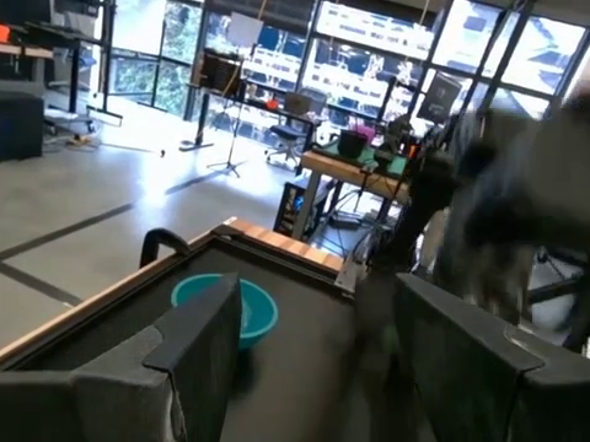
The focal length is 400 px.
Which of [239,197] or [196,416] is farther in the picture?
[239,197]

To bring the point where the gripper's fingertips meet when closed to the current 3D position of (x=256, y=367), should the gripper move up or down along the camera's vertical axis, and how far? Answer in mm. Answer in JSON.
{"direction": "down", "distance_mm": 196}

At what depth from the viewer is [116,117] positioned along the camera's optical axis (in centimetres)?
543.1

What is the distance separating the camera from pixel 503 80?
13.426 ft

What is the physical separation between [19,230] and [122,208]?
2.738 ft

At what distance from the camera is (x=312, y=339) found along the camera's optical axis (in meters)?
0.680

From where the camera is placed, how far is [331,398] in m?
0.564

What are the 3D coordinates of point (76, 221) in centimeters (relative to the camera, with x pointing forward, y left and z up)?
(287.7, 161.8, -0.4)

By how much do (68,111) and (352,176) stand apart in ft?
14.471

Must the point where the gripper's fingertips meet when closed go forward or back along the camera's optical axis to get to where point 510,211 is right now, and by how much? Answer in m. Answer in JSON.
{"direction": "forward", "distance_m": 0.094}

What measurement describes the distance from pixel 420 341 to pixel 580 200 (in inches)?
5.47

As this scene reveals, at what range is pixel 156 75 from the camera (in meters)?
5.205

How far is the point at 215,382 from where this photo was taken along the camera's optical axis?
7.9cm

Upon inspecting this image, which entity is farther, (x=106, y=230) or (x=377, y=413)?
(x=106, y=230)

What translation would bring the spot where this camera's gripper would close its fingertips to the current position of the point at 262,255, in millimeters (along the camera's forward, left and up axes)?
(793, 81, -59)

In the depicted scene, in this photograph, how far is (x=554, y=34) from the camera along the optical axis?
3.910 m

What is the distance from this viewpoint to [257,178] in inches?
200.50

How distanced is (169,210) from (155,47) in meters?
2.737

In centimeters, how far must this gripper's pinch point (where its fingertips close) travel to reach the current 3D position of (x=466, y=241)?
17.3

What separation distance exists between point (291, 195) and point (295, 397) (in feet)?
9.109

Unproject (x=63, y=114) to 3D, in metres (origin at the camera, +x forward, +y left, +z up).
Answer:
(4.873, 2.914, 1.337)

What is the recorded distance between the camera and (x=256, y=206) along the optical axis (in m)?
4.180

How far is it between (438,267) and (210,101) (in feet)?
18.196

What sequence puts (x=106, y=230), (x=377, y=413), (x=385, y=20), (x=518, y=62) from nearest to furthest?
(x=377, y=413) → (x=106, y=230) → (x=518, y=62) → (x=385, y=20)

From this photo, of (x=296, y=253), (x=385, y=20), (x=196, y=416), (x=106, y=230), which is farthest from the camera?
(x=385, y=20)

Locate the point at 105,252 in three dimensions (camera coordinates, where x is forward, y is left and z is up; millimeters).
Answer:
(2591, 1265, -208)

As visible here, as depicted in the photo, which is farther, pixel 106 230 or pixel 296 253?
pixel 106 230
